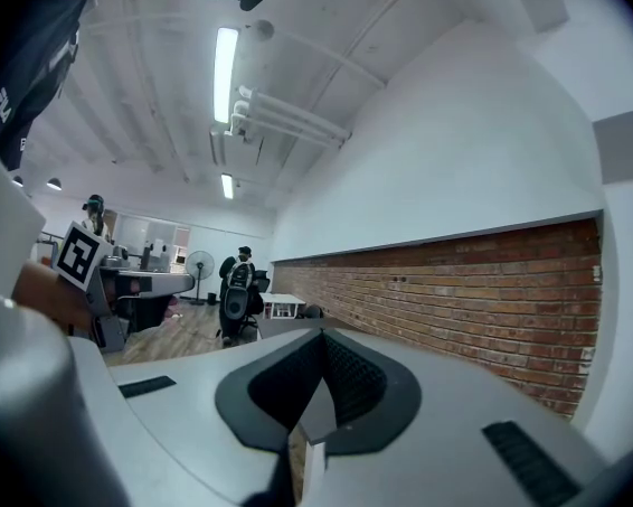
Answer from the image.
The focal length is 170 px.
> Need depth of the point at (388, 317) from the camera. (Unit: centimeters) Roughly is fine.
112 cm
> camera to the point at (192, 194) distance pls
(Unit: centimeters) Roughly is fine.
399 cm
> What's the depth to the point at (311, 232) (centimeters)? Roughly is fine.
227 cm
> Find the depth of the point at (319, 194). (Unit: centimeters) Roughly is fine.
220 cm
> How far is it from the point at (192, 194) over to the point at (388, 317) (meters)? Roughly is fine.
5.30 m
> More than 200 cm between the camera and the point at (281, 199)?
yes
